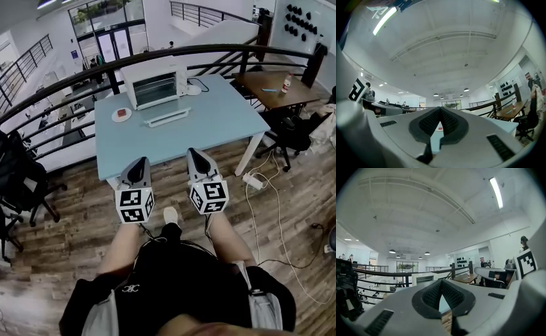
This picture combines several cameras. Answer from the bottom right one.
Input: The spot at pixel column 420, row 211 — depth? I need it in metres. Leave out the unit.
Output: 2.05
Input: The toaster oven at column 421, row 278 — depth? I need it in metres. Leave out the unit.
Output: 0.74
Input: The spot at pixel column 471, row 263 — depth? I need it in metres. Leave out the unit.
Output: 2.68
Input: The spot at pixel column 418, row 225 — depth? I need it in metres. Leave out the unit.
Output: 2.88
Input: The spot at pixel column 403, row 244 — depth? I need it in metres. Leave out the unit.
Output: 4.34
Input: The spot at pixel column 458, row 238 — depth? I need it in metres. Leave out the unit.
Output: 3.51
